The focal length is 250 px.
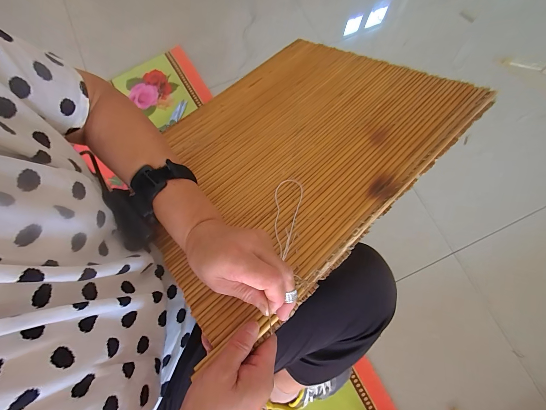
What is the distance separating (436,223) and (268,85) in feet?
2.040

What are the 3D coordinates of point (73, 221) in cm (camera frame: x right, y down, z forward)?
(-16.7, 1.4, 21.4)

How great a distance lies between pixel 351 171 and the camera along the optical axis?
0.339 meters

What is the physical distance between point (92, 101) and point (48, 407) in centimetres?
28.3

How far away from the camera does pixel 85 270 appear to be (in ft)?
0.701

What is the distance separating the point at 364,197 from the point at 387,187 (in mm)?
30

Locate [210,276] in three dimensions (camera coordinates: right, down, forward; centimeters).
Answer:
(-5.8, 6.7, 23.9)

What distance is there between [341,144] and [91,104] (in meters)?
0.314

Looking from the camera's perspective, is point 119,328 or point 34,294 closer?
point 34,294

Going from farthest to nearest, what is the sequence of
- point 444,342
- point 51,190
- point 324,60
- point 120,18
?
point 120,18
point 444,342
point 324,60
point 51,190

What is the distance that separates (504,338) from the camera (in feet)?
2.223

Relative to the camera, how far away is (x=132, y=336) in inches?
9.95

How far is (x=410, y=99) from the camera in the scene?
0.377 m

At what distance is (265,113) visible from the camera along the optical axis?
0.455 meters

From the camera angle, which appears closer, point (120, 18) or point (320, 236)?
point (320, 236)

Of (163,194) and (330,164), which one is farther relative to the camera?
(330,164)

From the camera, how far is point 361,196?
31.5cm

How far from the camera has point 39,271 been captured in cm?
17.7

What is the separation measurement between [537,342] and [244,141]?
0.926 metres

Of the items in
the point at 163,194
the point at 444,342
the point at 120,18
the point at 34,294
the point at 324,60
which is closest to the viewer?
the point at 34,294

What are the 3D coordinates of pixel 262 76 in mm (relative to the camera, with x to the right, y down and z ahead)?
(-21, -261, 520)

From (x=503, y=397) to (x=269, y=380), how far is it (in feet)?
2.746

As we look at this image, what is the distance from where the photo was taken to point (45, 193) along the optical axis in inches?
8.13
